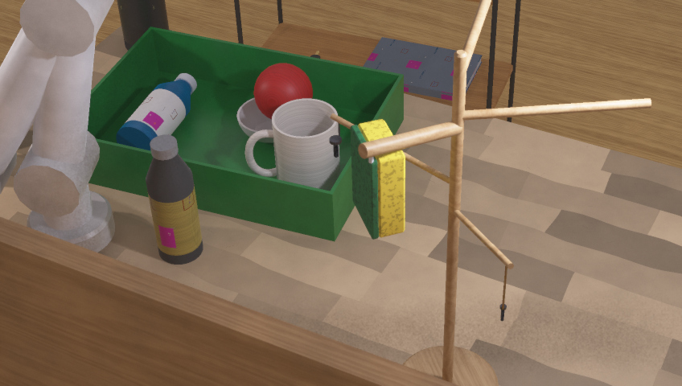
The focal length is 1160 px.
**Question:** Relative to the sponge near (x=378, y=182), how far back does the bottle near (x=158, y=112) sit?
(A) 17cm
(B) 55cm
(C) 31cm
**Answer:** B

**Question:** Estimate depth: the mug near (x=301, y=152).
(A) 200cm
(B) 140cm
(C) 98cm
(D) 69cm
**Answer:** B

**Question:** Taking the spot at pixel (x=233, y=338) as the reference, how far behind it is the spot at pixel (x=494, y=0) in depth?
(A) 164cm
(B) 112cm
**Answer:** A

